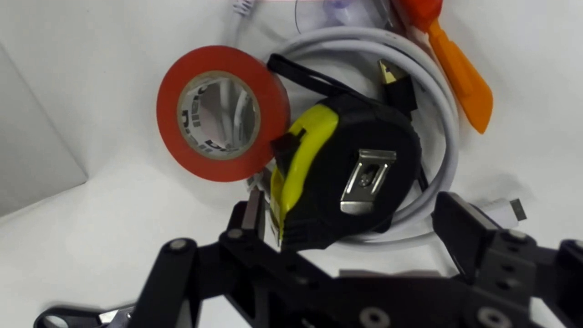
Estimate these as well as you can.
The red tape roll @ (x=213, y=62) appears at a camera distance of 6 in.
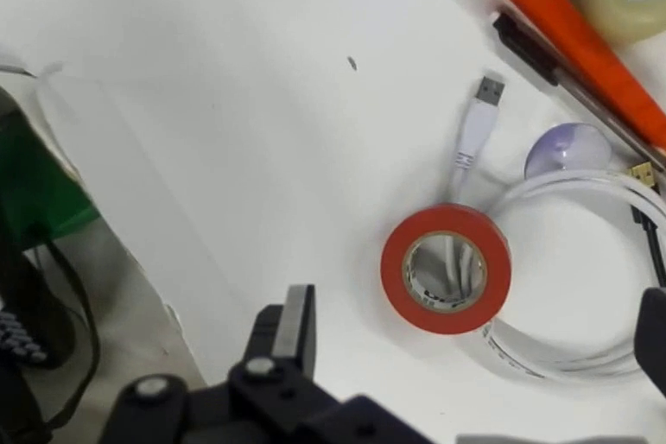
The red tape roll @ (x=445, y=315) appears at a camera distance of 12 in.
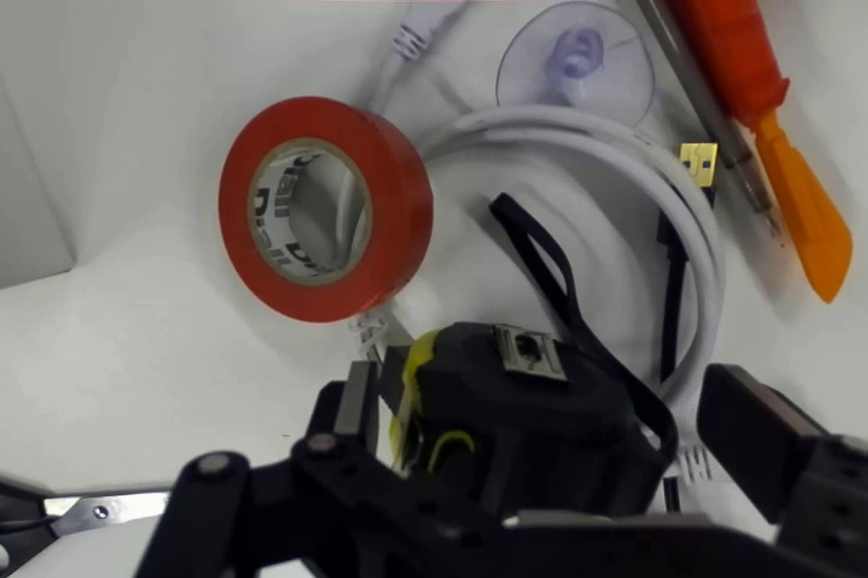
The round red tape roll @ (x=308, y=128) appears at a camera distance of 7 in.
